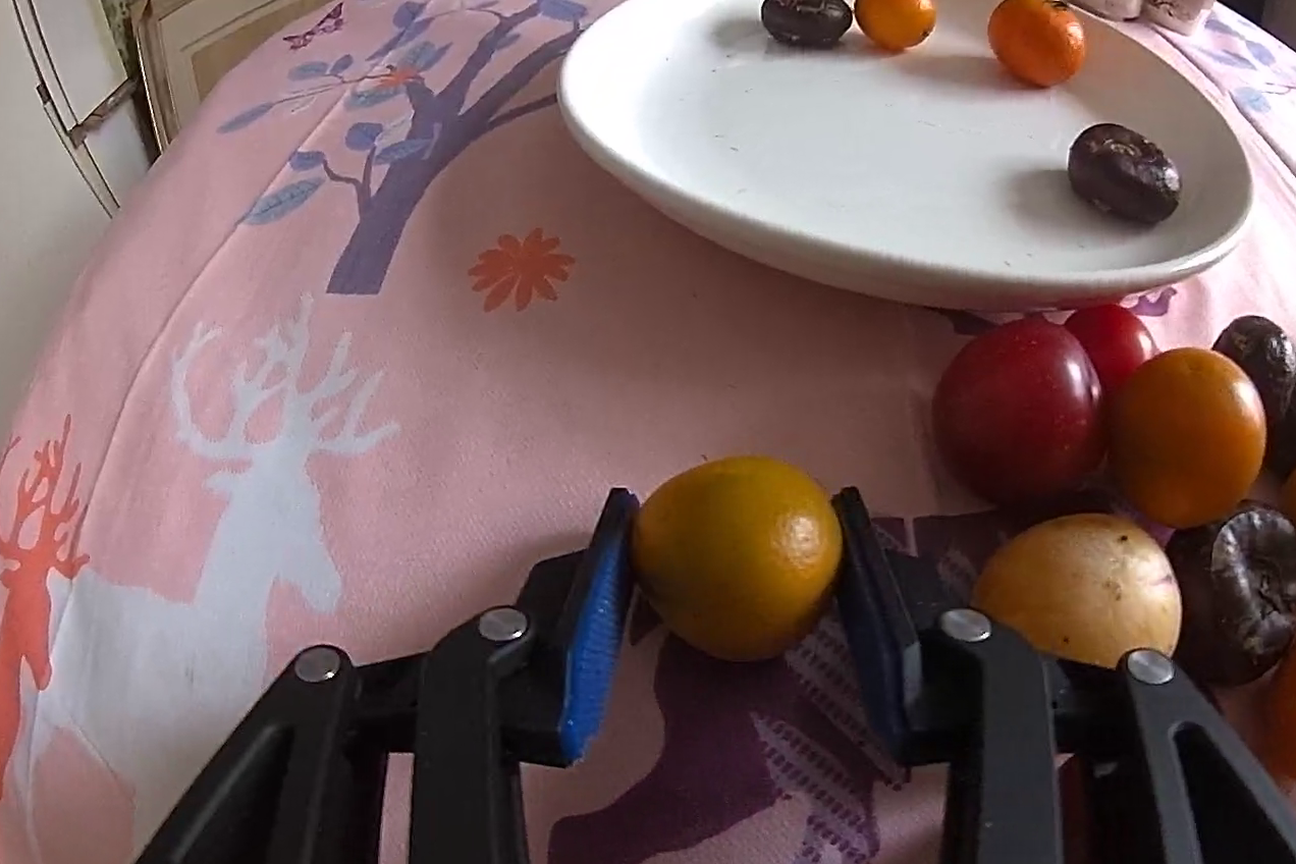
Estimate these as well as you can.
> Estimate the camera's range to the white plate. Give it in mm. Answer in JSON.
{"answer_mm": 194}
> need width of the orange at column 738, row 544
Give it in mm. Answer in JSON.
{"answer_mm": 35}
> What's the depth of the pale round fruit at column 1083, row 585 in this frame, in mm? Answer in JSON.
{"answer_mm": 88}
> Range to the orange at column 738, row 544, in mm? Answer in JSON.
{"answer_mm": 96}
